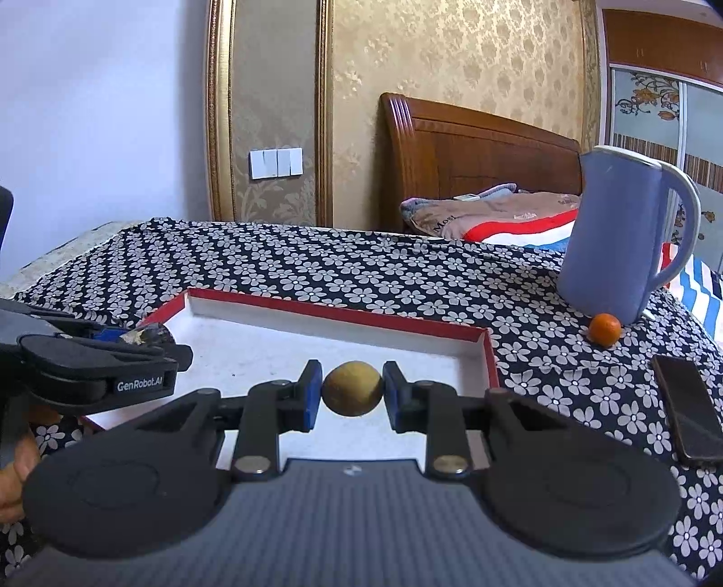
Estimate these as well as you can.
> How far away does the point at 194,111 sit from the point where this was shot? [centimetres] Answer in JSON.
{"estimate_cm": 89.4}
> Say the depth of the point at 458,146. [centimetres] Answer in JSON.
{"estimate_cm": 131.2}
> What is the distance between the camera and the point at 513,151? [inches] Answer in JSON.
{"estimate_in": 59.2}
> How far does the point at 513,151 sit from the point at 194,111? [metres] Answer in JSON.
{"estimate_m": 1.478}
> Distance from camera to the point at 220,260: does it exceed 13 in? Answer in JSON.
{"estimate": true}
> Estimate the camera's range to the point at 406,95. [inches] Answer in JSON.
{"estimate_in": 47.4}
